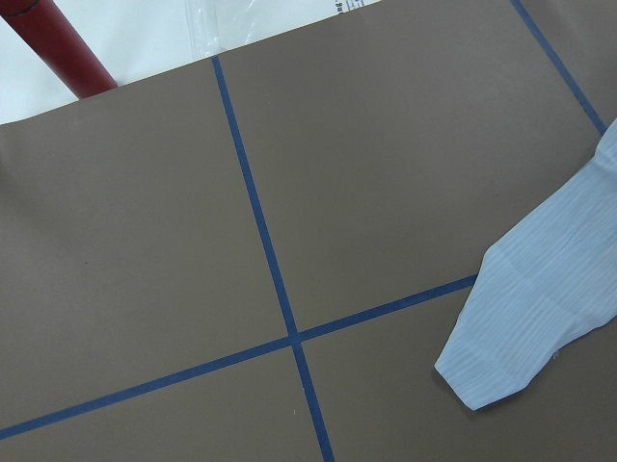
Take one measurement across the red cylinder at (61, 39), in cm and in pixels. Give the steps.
Physical size ≈ 6.1 cm
Edges: (42, 58), (74, 29)
Apparent size = √((74 - 42)² + (58 - 29)²) = 43 px
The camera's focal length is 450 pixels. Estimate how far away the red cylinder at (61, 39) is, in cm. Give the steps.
Distance = focal length · physical size / apparent size = 450 · 6.1 / 43 = 63.8 cm
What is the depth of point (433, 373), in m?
0.438
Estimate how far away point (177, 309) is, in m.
0.492
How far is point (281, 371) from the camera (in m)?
0.456
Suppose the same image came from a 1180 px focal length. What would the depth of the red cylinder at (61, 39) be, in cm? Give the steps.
Distance = focal length · physical size / apparent size = 1180 · 6.1 / 43 = 167.4 cm
